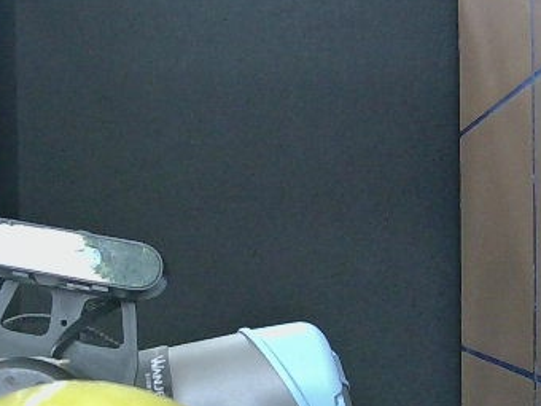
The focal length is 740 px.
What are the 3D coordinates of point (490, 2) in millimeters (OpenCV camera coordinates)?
(356, -323, 1244)

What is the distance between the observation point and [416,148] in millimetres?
1467

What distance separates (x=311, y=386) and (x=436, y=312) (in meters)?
1.08

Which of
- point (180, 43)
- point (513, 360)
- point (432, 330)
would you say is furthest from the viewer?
point (180, 43)

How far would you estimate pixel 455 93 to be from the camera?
1.48 metres

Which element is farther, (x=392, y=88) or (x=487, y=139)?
(x=392, y=88)

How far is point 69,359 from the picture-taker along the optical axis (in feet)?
1.08

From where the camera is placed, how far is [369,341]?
1.43 m

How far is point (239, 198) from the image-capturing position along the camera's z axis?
147.8 cm

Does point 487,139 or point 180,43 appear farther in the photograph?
point 180,43

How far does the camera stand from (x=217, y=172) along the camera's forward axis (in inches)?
58.50

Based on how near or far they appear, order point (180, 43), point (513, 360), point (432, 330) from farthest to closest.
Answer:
point (180, 43), point (432, 330), point (513, 360)

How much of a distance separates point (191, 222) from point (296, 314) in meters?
0.28

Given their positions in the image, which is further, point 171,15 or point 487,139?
point 171,15

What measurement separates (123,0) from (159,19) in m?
0.09

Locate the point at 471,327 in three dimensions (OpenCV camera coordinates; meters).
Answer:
(0.359, 0.223, 1.324)

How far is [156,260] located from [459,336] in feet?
3.89

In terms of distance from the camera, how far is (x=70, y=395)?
0.12 metres

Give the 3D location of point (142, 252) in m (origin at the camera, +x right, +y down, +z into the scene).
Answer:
(-0.058, 0.022, 0.331)

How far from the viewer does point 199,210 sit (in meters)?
1.48

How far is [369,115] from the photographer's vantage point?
4.860 feet

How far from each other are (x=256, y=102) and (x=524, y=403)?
773mm

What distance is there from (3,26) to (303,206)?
72.3cm
